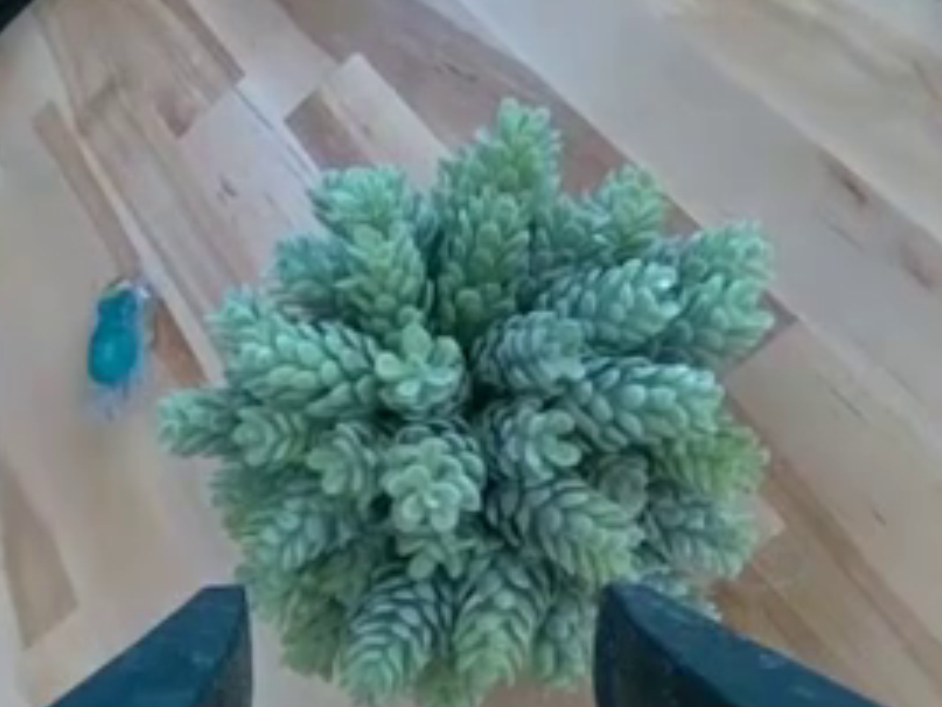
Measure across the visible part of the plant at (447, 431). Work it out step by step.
True size ≈ 14.2 cm
Opposite edges: (238, 545), (767, 258)
Size in pixels = √((767 − 238)² + (545 − 258)²) = 602 px
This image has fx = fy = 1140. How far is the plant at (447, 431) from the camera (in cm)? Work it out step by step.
Distance = focal length × true size / size in pixels = 1140 × 14.2 / 602 = 26.9 cm
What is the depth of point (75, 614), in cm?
45.8
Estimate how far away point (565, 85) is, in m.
0.43
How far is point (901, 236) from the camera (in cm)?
34.1
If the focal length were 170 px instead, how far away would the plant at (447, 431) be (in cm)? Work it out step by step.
Distance = focal length × true size / size in pixels = 170 × 14.2 / 602 = 4.0 cm
